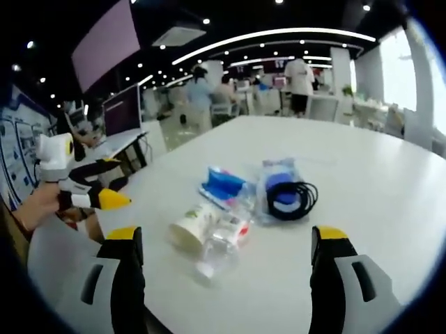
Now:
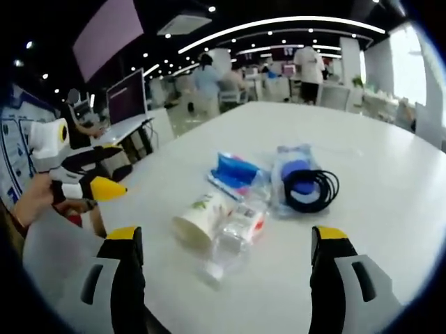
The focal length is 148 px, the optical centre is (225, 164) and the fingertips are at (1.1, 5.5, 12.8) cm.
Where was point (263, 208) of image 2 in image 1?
[247, 217]
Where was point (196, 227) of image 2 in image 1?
[189, 233]
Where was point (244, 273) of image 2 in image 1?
[233, 274]
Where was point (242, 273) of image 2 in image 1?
[231, 274]
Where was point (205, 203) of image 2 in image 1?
[197, 213]
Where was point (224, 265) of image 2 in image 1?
[214, 266]
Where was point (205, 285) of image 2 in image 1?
[198, 285]
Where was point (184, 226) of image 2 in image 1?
[178, 232]
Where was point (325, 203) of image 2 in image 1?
[305, 211]
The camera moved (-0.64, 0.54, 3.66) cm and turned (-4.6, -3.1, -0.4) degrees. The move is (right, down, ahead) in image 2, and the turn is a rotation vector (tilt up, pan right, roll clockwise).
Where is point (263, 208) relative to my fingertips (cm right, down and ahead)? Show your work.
In image 1: (247, 217)
Lens distortion: small
Without the rotation = (247, 217) rotated by (4.6, 3.1, 0.4) degrees = (254, 205)
Shift in x = 254 - 263 = -9 px, too small to triangulate
Depth by eye ≈ 21.1 cm
Right of the camera ≈ 5.6 cm
Down from the camera ≈ 6.7 cm
From the fingertips = (right, down, depth) - fingertips = (5.6, 6.7, 21.1) - (1.1, 5.5, 12.8) = (4.5, 1.2, 8.3) cm
Between the fingers? no
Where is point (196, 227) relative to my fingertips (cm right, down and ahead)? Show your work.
In image 1: (189, 233)
Lens distortion: too large to triangulate
Depth by eye ≈ 18.6 cm
Right of the camera ≈ -4.0 cm
Down from the camera ≈ 8.6 cm
From the fingertips = (right, down, depth) - fingertips = (-4.0, 8.6, 18.6) - (1.1, 5.5, 12.8) = (-5.1, 3.1, 5.8) cm
Between the fingers? no
